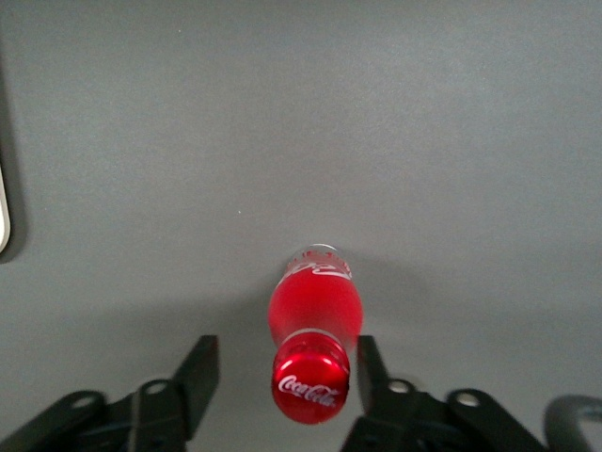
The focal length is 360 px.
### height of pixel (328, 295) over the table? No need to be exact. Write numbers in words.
One hundred eight millimetres.

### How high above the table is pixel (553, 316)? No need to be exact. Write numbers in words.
Zero millimetres.

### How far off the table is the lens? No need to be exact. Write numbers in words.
Two hundred ninety-two millimetres.

